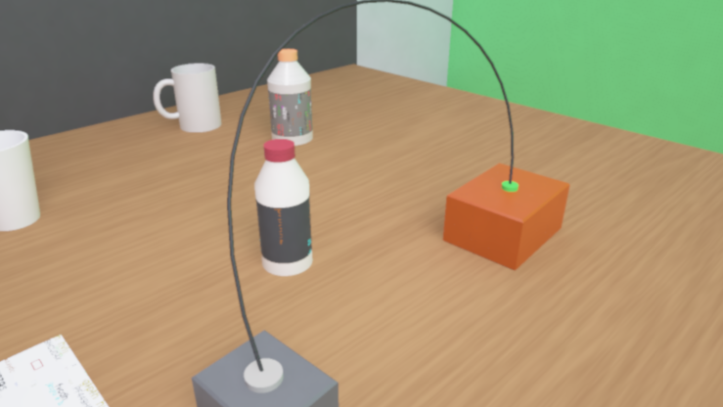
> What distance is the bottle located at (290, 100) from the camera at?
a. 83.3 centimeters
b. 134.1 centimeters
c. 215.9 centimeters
a
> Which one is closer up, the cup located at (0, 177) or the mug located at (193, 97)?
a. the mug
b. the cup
b
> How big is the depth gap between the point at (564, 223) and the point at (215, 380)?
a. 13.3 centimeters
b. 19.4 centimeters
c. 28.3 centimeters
c
